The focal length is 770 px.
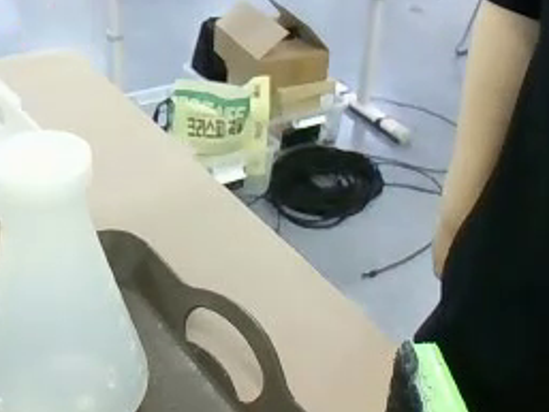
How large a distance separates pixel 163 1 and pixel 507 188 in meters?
3.38

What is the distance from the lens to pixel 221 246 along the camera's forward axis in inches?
23.41

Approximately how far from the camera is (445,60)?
311.4 centimetres

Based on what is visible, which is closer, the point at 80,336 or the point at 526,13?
the point at 80,336

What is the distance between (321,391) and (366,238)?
161.9 centimetres

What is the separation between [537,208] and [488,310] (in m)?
0.10

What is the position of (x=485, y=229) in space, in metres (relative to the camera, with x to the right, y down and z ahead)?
(0.152, 0.017, 0.544)

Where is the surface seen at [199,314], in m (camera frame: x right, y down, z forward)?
(-0.050, 0.074, 0.520)

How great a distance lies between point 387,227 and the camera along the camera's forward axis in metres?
2.12

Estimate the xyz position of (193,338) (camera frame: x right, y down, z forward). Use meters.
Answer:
(-0.052, 0.087, 0.503)

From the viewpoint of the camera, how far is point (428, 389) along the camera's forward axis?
0.12 m

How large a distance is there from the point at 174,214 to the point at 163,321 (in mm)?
131

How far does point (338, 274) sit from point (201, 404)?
150.5 centimetres

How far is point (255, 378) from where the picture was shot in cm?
47.7

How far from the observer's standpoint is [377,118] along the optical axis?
98.33 inches

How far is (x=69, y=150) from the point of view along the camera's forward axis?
0.35 metres

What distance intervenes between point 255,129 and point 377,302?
1.885 ft

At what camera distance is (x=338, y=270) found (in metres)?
1.96

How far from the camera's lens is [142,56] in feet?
10.22
